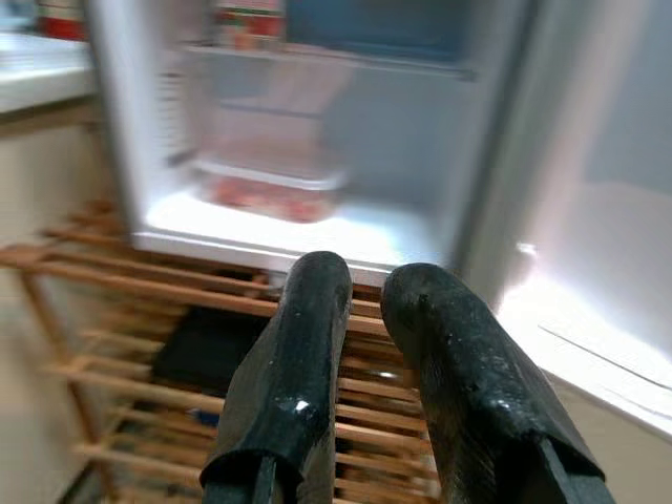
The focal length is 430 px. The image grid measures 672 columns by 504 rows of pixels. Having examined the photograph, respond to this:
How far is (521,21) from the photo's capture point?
1.003ft

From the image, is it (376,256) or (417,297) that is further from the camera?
(376,256)

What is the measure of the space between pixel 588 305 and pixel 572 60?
18.6cm

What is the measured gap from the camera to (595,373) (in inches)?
12.14

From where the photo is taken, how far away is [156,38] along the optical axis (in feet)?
1.511

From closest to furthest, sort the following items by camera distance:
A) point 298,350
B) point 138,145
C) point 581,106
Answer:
point 298,350 → point 581,106 → point 138,145

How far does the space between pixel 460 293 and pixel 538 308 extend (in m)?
0.304

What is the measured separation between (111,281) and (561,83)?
0.476 metres

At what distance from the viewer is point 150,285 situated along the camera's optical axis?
473 millimetres

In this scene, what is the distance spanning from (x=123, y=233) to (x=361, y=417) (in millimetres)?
386

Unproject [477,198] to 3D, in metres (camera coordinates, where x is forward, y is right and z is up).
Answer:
(0.381, 0.129, 0.047)

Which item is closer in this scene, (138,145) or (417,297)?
(417,297)

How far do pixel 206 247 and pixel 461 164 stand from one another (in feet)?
0.999

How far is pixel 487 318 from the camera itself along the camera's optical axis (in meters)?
0.071

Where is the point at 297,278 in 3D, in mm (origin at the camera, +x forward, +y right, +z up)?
(88, -8, -6)

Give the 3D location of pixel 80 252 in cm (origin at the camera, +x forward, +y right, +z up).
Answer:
(51.8, -31.3, -0.1)

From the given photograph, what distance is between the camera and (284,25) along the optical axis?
19.17 inches

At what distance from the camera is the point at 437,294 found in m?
0.079

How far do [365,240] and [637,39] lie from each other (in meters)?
0.313

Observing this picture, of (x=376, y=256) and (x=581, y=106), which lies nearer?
(x=581, y=106)

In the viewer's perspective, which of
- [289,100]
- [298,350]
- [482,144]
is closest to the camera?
[298,350]

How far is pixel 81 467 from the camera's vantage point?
83.6 centimetres

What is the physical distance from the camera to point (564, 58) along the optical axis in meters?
0.288
